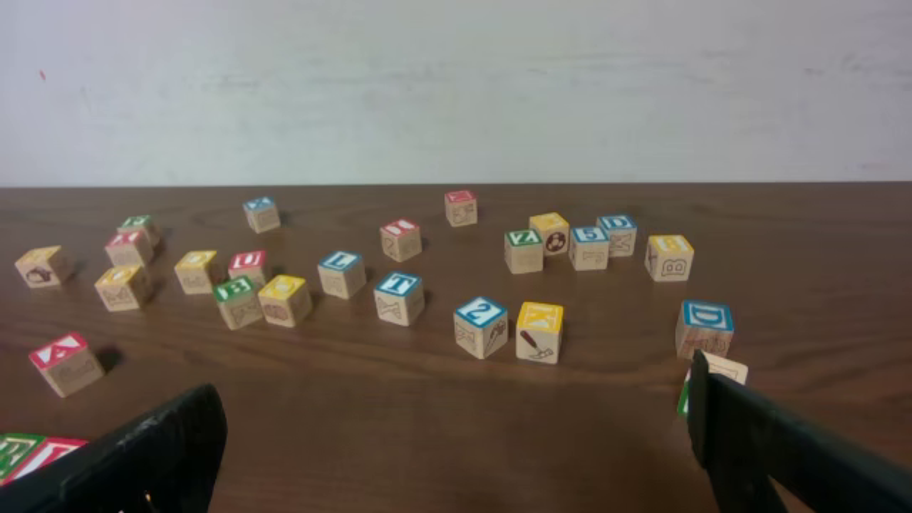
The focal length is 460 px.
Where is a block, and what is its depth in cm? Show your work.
Pixel: (479, 318)
Edge pixels: (481, 297), (481, 358)
Size in pixels = 358 − 297 = 61 px
True size ≈ 4.5 cm
Distance from the camera = focal length × true size ÷ size in pixels = 460 × 4.5 ÷ 61 = 33.9 cm
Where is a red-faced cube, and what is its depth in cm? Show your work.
Pixel: (248, 262)
Edge pixels: (228, 269), (265, 269)
Size in pixels = 265 − 228 = 37 px
True size ≈ 3.2 cm
Distance from the camera = focal length × true size ÷ size in pixels = 460 × 3.2 ÷ 37 = 39.8 cm
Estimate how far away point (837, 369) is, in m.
0.311
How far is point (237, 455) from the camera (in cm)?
28.4
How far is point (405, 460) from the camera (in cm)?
27.4
